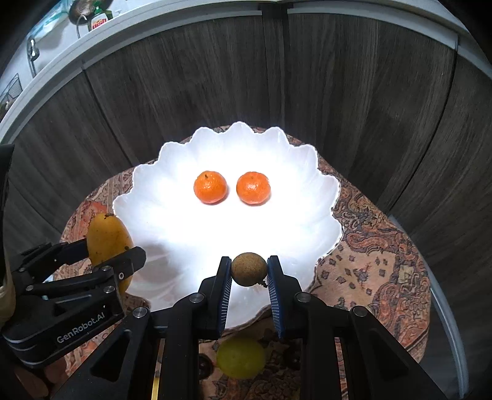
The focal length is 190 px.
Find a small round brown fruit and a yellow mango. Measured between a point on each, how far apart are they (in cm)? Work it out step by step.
Small round brown fruit: pixel (249, 269), depth ≈ 10.8 cm
Yellow mango: pixel (107, 237), depth ≈ 12.6 cm
Gap across the image ≈ 11.9 cm
Depth gap = 12.6 − 10.8 = 1.8 cm
Distance = √(gap across the image² + depth gap²) = √(11.9² + 1.8²) = 12.0 cm
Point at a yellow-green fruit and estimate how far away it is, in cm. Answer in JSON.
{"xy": [241, 357], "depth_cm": 12.9}
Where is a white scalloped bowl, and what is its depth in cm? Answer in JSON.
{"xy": [153, 215], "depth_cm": 25.6}
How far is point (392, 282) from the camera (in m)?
0.178
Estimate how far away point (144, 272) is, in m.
0.193
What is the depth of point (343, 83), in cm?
24.6
